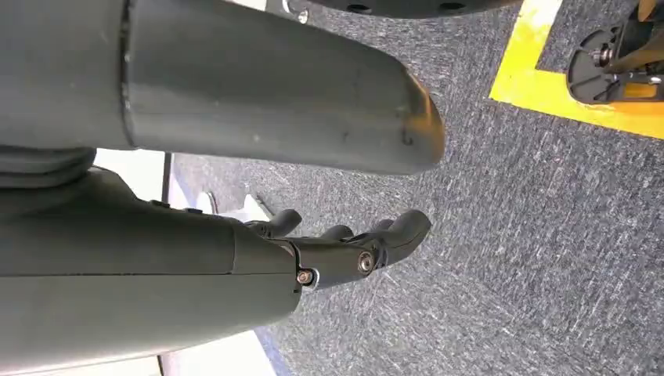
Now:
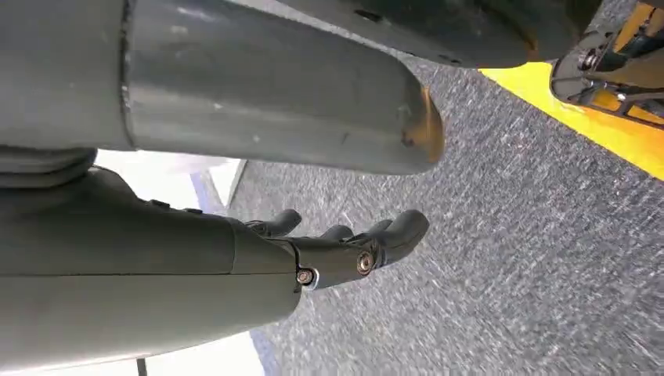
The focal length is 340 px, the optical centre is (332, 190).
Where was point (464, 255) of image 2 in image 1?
[532, 292]
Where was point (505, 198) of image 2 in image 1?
[559, 218]
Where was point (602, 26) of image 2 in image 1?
[604, 24]
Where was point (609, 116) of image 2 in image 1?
[647, 104]
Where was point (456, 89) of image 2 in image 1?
[471, 122]
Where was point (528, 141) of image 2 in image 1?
[564, 152]
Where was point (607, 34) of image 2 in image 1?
[613, 29]
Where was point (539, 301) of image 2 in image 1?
[644, 331]
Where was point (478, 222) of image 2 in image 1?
[536, 251]
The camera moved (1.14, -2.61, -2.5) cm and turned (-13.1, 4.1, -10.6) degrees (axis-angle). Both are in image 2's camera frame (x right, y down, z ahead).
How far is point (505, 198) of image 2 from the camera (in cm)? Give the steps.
Match in image 1: (559, 218)
Lens distortion: small
With the camera's turn undone = (559, 218) rotated by (13.1, -4.1, 10.6) degrees = (523, 178)
Disparity in y = 178 − 198 = -20 px
Pixels from centre = 178 − 190 = -12 px
Depth = (focal length × move down − pixels from centre × move ahead) / disparity = (340 × (-2.61) − (-12) × (-2.5)) / (-20) = (-887.4 − 30) / (-20) = -917.4 / (-20) = 45.9 cm
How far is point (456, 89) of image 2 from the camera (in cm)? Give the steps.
Match in image 1: (471, 122)
Lens distortion: small
With the camera's turn undone = (471, 122) rotated by (13.1, -4.1, 10.6) degrees = (469, 66)
Disparity in y = 66 − 89 = -23 px
Pixels from centre = 66 − 190 = -124 px
Depth = (focal length × move down − pixels from centre × move ahead) / disparity = (340 × (-2.61) − (-124) × (-2.5)) / (-23) = (-887.4 − 310) / (-23) = -1197.4 / (-23) = 52.1 cm
